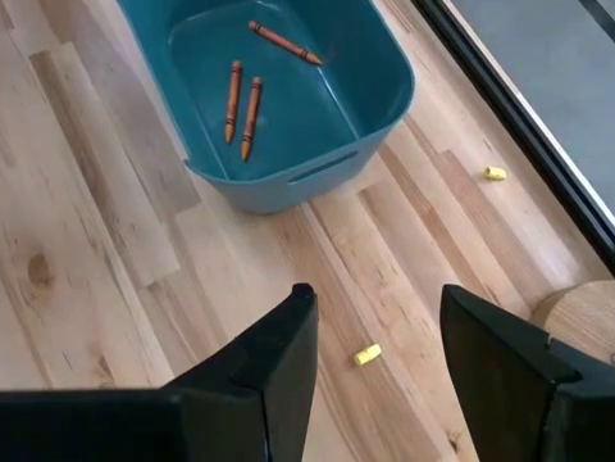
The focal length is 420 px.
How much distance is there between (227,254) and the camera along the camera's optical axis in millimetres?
396

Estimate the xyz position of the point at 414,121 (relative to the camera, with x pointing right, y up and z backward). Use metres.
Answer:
(0.115, 0.118, -0.437)

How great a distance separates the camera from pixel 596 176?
1364mm

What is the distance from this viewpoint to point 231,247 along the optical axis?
0.398 m

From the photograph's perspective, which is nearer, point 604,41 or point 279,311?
point 279,311

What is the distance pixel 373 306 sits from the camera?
0.382 metres

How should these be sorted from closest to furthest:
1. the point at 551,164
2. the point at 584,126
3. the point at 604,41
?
the point at 551,164 → the point at 584,126 → the point at 604,41

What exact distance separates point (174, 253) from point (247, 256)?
0.067 metres

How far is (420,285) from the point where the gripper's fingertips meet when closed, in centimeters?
29.5

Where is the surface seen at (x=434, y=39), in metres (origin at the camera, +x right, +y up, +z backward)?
(0.148, 0.222, -0.467)

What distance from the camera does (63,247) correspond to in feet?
1.304

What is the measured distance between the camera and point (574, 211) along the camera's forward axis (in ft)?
1.319

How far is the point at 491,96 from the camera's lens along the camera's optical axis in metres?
0.437

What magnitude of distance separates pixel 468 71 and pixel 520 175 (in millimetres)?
132

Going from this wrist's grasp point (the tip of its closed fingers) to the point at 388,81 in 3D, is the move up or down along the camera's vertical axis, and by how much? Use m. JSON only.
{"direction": "up", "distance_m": 0.146}

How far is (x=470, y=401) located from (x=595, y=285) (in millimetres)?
351

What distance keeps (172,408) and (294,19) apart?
0.496 metres

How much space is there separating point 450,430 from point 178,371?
24.1 centimetres

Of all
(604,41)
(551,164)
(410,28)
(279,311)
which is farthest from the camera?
(604,41)

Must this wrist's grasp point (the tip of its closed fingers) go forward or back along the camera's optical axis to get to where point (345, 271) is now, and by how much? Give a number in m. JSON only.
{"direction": "forward", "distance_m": 0.284}

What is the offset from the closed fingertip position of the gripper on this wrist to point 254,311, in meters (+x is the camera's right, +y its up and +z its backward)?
(-0.068, -0.054, -0.274)

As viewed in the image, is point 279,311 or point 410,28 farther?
point 410,28

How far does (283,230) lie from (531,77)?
1.491 metres

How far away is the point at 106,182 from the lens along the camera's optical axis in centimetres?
41.6

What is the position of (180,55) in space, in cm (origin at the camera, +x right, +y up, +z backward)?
(-13.4, 18.5, -45.2)

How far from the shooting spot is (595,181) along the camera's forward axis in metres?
1.359

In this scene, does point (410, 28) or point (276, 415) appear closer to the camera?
point (276, 415)
